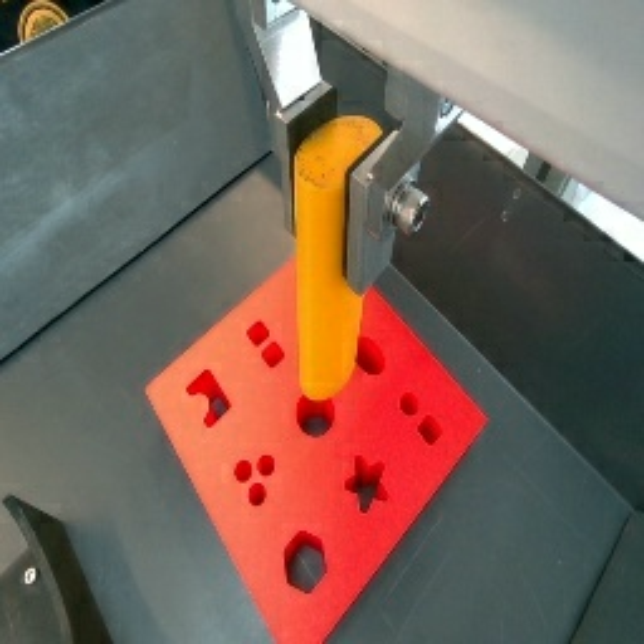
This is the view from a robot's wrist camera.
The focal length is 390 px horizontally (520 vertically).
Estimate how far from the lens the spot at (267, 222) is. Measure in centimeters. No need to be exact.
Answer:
Roughly 52 cm.
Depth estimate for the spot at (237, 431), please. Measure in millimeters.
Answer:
Around 355 mm.
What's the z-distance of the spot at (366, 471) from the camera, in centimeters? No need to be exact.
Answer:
Depth: 35 cm.
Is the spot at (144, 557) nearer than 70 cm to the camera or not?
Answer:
Yep
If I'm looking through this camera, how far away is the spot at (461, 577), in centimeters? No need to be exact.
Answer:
35 cm, roughly.
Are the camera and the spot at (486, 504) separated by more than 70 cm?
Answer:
Nope
